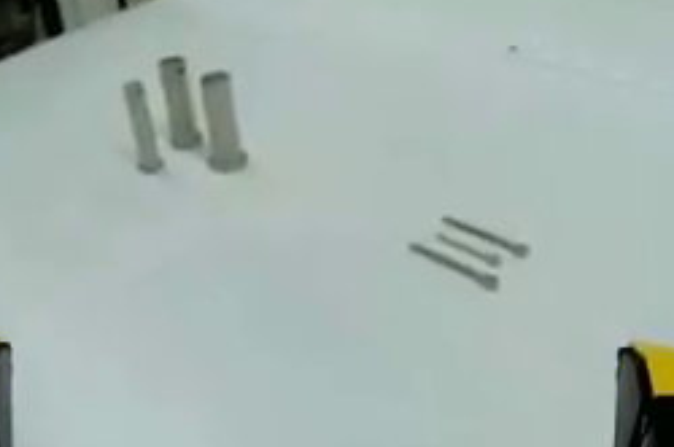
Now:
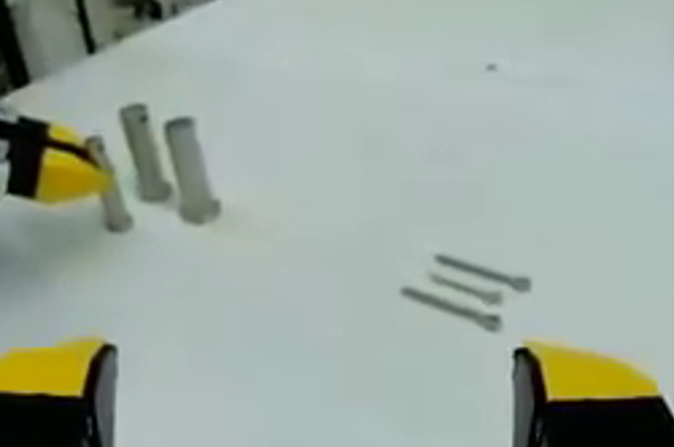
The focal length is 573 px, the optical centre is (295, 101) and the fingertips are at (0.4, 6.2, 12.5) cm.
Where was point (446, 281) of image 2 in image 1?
[451, 241]
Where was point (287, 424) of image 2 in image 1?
[295, 360]
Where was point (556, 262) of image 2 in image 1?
[557, 234]
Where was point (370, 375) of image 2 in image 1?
[375, 321]
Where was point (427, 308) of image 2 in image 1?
[432, 264]
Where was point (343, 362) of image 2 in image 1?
[351, 307]
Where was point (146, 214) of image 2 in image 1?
[177, 159]
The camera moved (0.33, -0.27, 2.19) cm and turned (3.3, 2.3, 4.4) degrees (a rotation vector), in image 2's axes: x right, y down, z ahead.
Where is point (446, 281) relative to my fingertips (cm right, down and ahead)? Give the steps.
In image 1: (451, 241)
Lens distortion: too large to triangulate
Depth ≈ 26.9 cm
Right of the camera ≈ 7.5 cm
Down from the camera ≈ 9.0 cm
Offset = (right, down, depth) - fingertips = (7.5, 9.0, 26.9) - (0.4, 6.2, 12.5) = (7.1, 2.8, 14.4) cm
Between the fingers? no
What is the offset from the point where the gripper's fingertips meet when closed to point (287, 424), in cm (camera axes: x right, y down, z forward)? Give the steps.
In image 1: (295, 360)
Lens distortion: too large to triangulate
Depth ≈ 20.5 cm
Right of the camera ≈ -0.4 cm
Down from the camera ≈ 13.0 cm
Offset = (right, down, depth) - fingertips = (-0.4, 13.0, 20.5) - (0.4, 6.2, 12.5) = (-0.8, 6.8, 8.0) cm
Between the fingers? no
